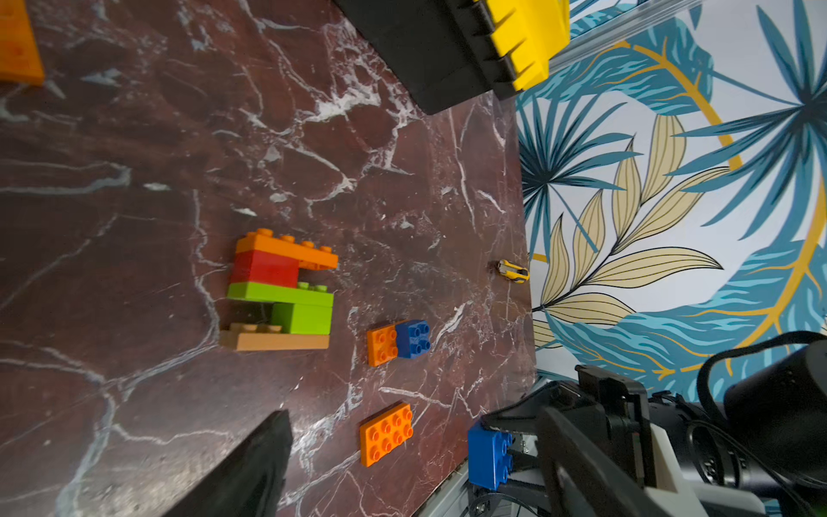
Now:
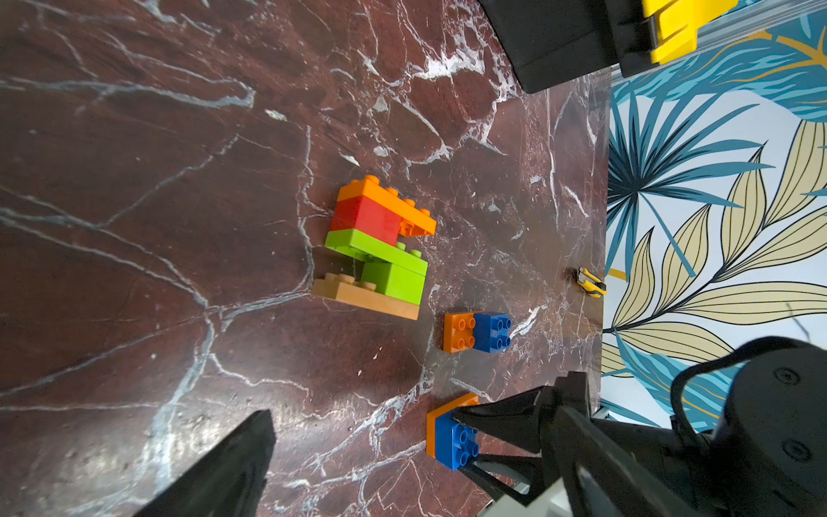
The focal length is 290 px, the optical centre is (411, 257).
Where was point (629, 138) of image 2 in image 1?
[535, 136]
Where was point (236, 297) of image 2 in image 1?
[135, 366]
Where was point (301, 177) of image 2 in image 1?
[193, 239]
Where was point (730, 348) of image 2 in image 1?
[630, 309]
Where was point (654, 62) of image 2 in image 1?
[518, 90]
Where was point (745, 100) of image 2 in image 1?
[617, 99]
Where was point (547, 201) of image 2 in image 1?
[461, 207]
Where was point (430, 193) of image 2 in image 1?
[337, 225]
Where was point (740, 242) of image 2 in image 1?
[626, 219]
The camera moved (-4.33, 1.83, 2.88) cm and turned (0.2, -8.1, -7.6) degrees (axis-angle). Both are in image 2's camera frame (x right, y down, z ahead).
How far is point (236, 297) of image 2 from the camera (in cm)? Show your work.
In image 1: (135, 366)
Lens distortion: small
With the camera's turn undone = (135, 366) rotated by (-0.2, 8.1, 7.6) degrees = (194, 324)
Shift in x = 194 - 236 = -42 px
Pixels from centre = 194 - 411 = -217 px
Depth = (focal length × move right - pixels from centre × move ahead) / shift = (290 × (-4.33) - (-217) × 2.88) / (-42) = (-1255.7 - (-624.96)) / (-42) = -630.74 / (-42) = 15.0 cm
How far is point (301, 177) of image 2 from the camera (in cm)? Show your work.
In image 1: (193, 239)
Lens distortion: small
With the camera's turn undone = (193, 239) rotated by (-0.2, 8.1, 7.6) degrees = (255, 218)
Shift in x = 255 - 301 = -46 px
Pixels from centre = 255 - 411 = -156 px
Depth = (focal length × move right - pixels from centre × move ahead) / shift = (290 × (-4.33) - (-156) × 2.88) / (-46) = (-1255.7 - (-449.28)) / (-46) = -806.42 / (-46) = 17.5 cm
